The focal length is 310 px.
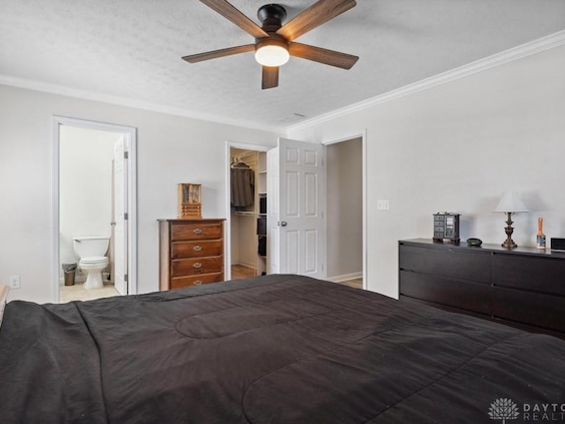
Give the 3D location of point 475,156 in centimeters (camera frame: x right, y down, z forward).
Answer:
(182, -52, 289)

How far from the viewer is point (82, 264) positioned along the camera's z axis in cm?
441

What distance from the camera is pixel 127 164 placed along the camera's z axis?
3.75 m

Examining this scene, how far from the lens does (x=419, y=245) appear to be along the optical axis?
284 centimetres

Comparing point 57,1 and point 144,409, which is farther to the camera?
point 57,1

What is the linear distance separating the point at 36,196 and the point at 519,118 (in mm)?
4650

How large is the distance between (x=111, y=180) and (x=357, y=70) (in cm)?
437

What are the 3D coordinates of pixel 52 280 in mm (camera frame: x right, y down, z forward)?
(-2432, 719, 3205)

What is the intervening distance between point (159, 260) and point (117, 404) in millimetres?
3406

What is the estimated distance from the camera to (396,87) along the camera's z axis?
11.2 ft

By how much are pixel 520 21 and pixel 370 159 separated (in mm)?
1888

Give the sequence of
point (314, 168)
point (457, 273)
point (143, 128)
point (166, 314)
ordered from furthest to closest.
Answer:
point (314, 168)
point (143, 128)
point (457, 273)
point (166, 314)

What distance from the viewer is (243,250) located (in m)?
6.32

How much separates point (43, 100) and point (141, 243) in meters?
1.83

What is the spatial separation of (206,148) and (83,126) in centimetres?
146

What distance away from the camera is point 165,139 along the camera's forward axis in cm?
395

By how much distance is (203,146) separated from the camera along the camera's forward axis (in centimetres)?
425

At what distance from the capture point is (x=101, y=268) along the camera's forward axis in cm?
449

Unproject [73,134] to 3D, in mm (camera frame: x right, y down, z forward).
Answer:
(-3366, -1243, 4881)

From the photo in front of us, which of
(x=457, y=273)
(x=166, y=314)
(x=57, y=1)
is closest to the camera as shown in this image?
(x=166, y=314)

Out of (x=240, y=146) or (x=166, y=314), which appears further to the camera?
(x=240, y=146)

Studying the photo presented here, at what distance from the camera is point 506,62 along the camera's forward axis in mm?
2694

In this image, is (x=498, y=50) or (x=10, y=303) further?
(x=498, y=50)
